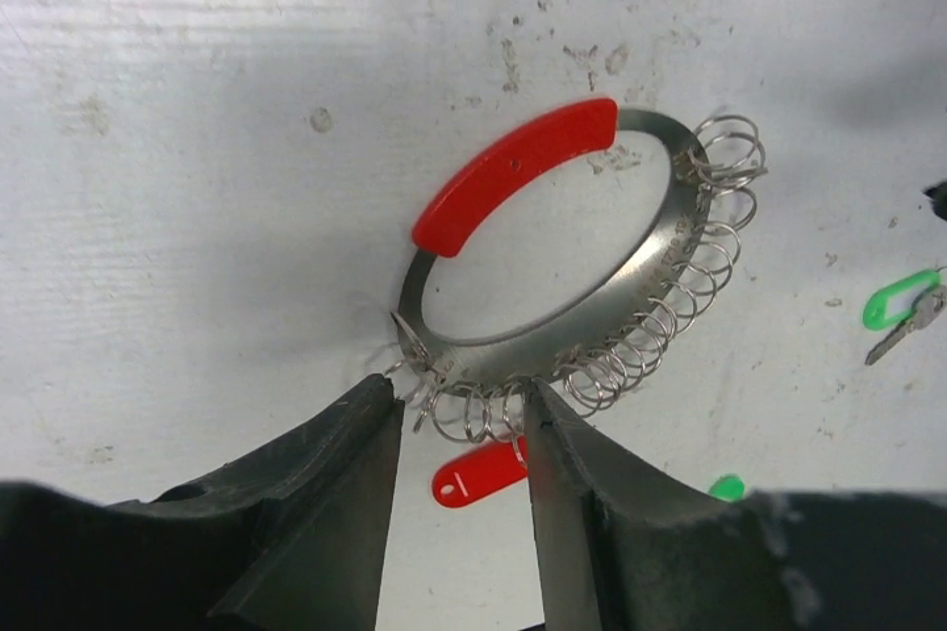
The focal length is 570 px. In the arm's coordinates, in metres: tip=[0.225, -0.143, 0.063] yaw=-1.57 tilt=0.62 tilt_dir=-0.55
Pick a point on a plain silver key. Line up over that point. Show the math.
Plain silver key: pixel (931, 303)
Going straight down, the gripper lands at: (407, 316)
Gap right in the picture ≈ 0.277 m
Gap up in the picture ≈ -0.026 m (measured in the arm's xy plane; from this camera angle, the point appears above the landing spot)
Picture right, in the arm's axes = (cos(yaw), sin(yaw)) = (cos(-1.57), sin(-1.57)) = (0.001, -1.000)
Picture up, in the arm's axes = (-sin(yaw), cos(yaw)) = (1.000, 0.001)
Move = gap right × picture right + gap up × picture up = 0.277 × (0.001, -1.000) + (-0.026) × (1.000, 0.001) = (-0.026, -0.277) m
Target = tip + move = (0.225, -0.143) + (-0.026, -0.277) = (0.199, -0.420) m
Distance to move = √((-0.026)² + (-0.277)²) = 0.278 m
Lined up to begin with (within 0.02 m)? 0.278 ≥ 0.02, so no
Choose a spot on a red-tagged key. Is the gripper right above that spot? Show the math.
Red-tagged key: pixel (485, 469)
Going straight down, the gripper lands at: (407, 316)
Gap right in the picture ≈ 0.030 m
Gap up in the picture ≈ -0.070 m
Picture right, in the arm's axes = (cos(yaw), sin(yaw)) = (cos(-1.57), sin(-1.57)) = (0.001, -1.000)
Picture up, in the arm's axes = (-sin(yaw), cos(yaw)) = (1.000, 0.001)
Move = gap right × picture right + gap up × picture up = 0.030 × (0.001, -1.000) + (-0.070) × (1.000, 0.001) = (-0.070, -0.030) m
Target = tip + move = (0.225, -0.143) + (-0.070, -0.030) = (0.155, -0.173) m
Distance to move = √((-0.070)² + (-0.030)²) = 0.076 m
Lined up (within 0.02 m)? 0.076 ≥ 0.02, so no
